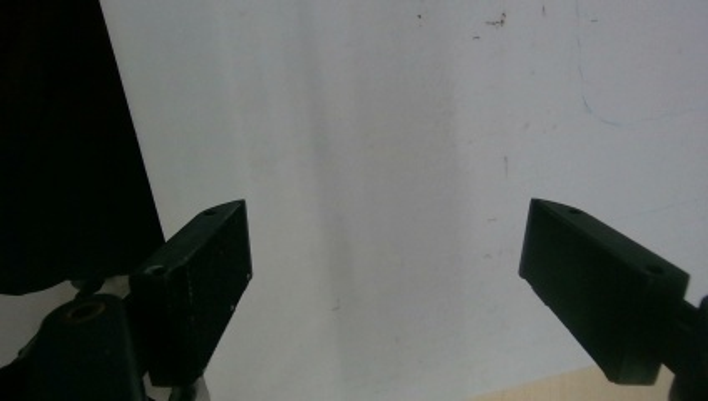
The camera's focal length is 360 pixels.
> How far from point [338, 57] is point [690, 239], in centimeters?
31.5
> Tell me the distance from the camera to point [37, 197]. In centimeters, please.
31.9
> Which lies at the greater depth: point [262, 24] or point [119, 149]?
point [119, 149]
> between point [690, 239] and point [333, 248] which is further from camera
point [690, 239]
> How far is point [262, 24] away from point [333, 248], in centimeters?
14.8
> Is the camera more than 60cm away from point [338, 57]? Return a boolean.
false
